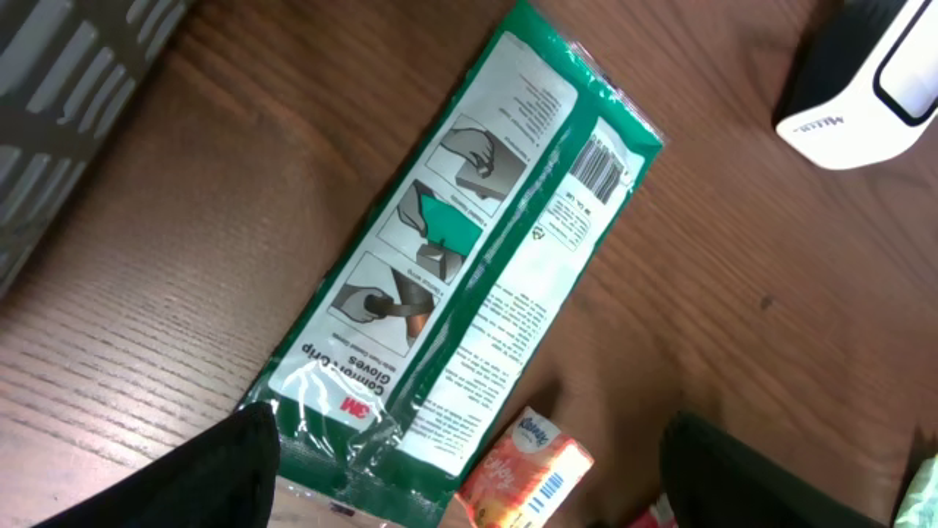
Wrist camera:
How far from the tips of my gripper is the packet @ (392, 371) in millimetres?
178 mm
What is the depth gap between the gripper fingertips and the white barcode label @ (597, 169), along the approach direction only in millimetres?
232 mm
How far does the white barcode label @ (597, 169) sit to either side of the jaws in millimetres?
right 80 mm
